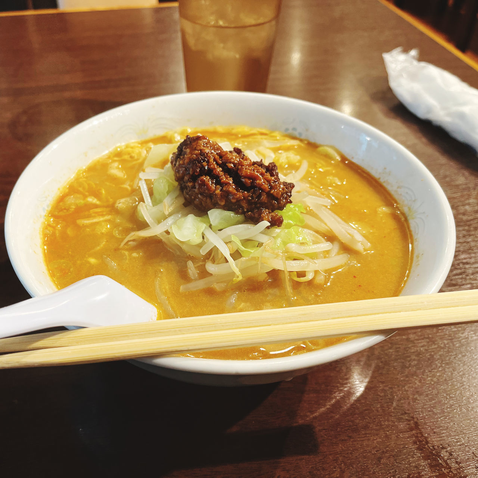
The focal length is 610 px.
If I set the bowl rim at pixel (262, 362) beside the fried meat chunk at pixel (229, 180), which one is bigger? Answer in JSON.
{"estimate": "bowl rim"}

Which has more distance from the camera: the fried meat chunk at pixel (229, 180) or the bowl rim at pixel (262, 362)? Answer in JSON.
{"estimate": "fried meat chunk"}

